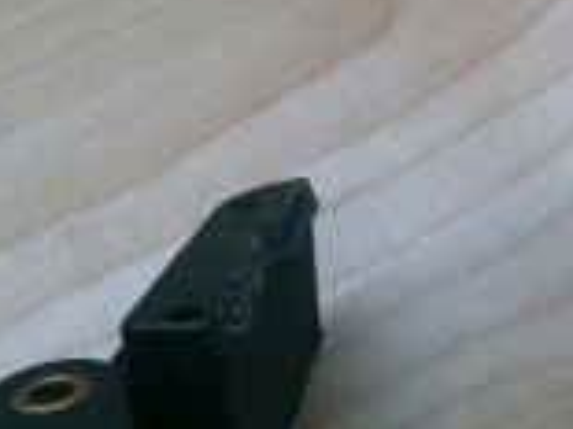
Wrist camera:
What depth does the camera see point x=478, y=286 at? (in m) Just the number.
0.11
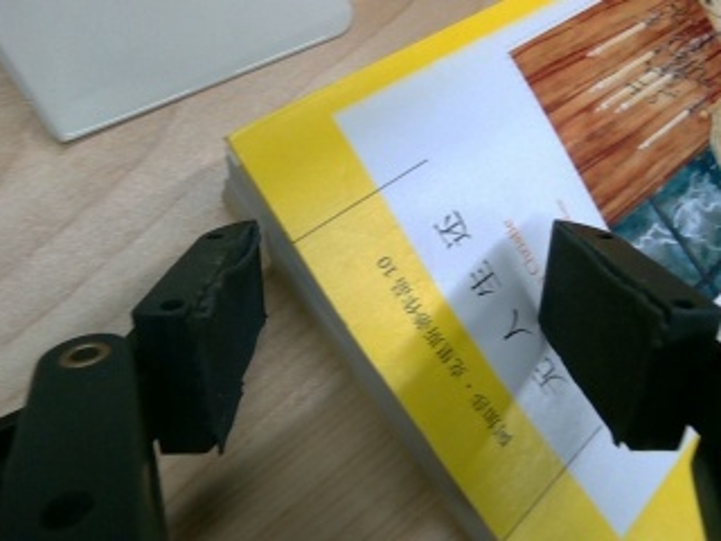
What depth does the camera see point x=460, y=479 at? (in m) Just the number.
0.09
